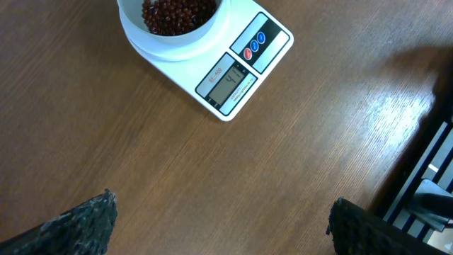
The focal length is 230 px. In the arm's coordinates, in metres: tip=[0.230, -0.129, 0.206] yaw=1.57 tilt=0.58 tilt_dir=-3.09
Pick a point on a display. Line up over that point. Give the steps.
Display: at (233, 77)
Where the gripper would land: (231, 172)
Offset right in the picture ≈ 0.003 m
Offset up in the picture ≈ 0.124 m
Picture right, in the arm's axes = (cos(yaw), sin(yaw)) = (cos(1.57), sin(1.57)) = (0.001, 1.000)
Picture up, in the arm's axes = (-sin(yaw), cos(yaw)) = (-1.000, 0.001)
Move = offset right · picture right + offset up · picture up = 0.003 · (0.001, 1.000) + 0.124 · (-1.000, 0.001) = (-0.124, 0.003) m
Target = tip + move = (0.230, -0.129) + (-0.124, 0.003) = (0.106, -0.126) m
Length of the move = √((-0.124)² + 0.003²) = 0.124 m
Lined up already (within 0.02 m)? 0.124 ≥ 0.02, so no
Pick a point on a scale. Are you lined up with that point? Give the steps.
Scale: at (219, 66)
Where the gripper would land: (231, 172)
Offset right in the picture ≈ -0.016 m
Offset up in the picture ≈ 0.138 m
Picture right, in the arm's axes = (cos(yaw), sin(yaw)) = (cos(1.57), sin(1.57)) = (0.001, 1.000)
Picture up, in the arm's axes = (-sin(yaw), cos(yaw)) = (-1.000, 0.001)
Move = offset right · picture right + offset up · picture up = -0.016 · (0.001, 1.000) + 0.138 · (-1.000, 0.001) = (-0.138, -0.016) m
Target = tip + move = (0.230, -0.129) + (-0.138, -0.016) = (0.092, -0.145) m
Length of the move = √((-0.138)² + (-0.016)²) = 0.139 m
Lined up (within 0.02 m)? 0.139 ≥ 0.02, so no
